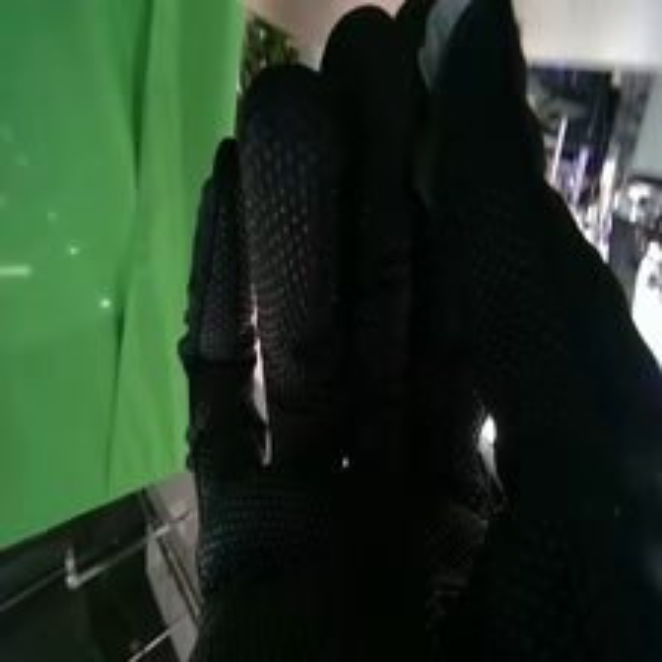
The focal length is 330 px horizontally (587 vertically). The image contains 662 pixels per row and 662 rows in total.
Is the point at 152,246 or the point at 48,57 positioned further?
the point at 152,246

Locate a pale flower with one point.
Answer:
[441, 33]

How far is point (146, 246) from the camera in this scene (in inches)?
49.18

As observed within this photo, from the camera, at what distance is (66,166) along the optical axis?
1027 mm

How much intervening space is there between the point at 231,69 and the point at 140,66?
364 millimetres

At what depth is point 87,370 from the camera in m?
1.198

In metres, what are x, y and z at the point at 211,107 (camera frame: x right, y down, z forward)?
(-0.492, -0.497, 1.331)

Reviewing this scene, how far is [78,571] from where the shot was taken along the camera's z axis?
2350 millimetres

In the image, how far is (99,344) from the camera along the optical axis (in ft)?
3.955

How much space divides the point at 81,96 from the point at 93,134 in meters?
0.067

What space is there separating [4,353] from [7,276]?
14.2 centimetres

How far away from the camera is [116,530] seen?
8.467ft

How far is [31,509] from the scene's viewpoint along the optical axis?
116.8 cm

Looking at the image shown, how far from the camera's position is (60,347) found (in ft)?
3.698

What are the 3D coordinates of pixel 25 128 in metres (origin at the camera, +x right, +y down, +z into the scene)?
(-0.879, -0.320, 0.943)

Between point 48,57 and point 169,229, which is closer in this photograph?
point 48,57

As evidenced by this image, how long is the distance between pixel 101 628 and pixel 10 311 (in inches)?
77.76
